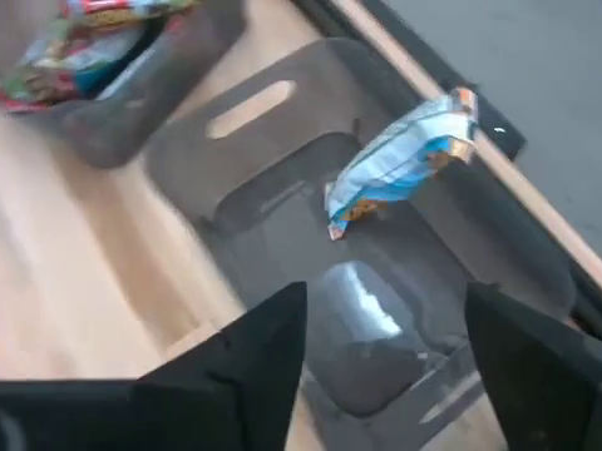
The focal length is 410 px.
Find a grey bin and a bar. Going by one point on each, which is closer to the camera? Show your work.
Grey bin: pixel (512, 271), depth ≈ 25.4 cm
Bar: pixel (404, 158), depth ≈ 21.1 cm
Compare the depths: 21.1 < 25.4
Closer to the camera: bar
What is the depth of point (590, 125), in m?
1.288
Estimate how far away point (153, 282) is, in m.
0.268
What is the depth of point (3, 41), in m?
0.293
